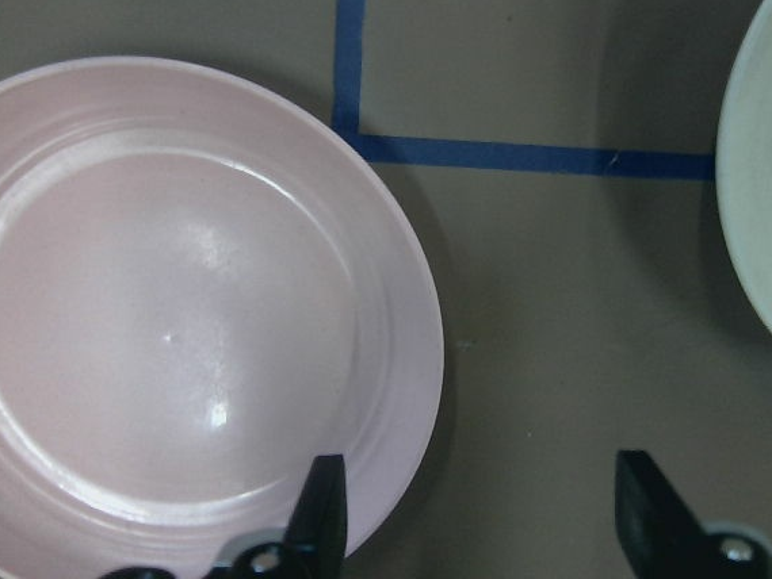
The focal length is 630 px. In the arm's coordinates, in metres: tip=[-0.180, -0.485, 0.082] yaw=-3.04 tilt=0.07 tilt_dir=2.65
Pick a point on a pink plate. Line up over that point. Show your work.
Pink plate: at (217, 307)
Spot straight below the gripper: (449, 367)
Offset right in the picture ≈ -0.088 m
Offset up in the picture ≈ 0.029 m
Picture right, in the arm's axes = (cos(yaw), sin(yaw)) = (cos(-3.04), sin(-3.04)) = (-0.995, -0.101)
Picture up, in the arm's axes = (-sin(yaw), cos(yaw)) = (0.101, -0.995)
Move = offset right × picture right + offset up × picture up = -0.088 × (-0.995, -0.101) + 0.029 × (0.101, -0.995) = (0.090, -0.020) m
Target = tip + move = (-0.180, -0.485) + (0.090, -0.020) = (-0.090, -0.505) m
Length of the move = √(0.090² + (-0.020)²) = 0.092 m
Lined up before moving (within 0.02 m)? 0.092 ≥ 0.02, so no
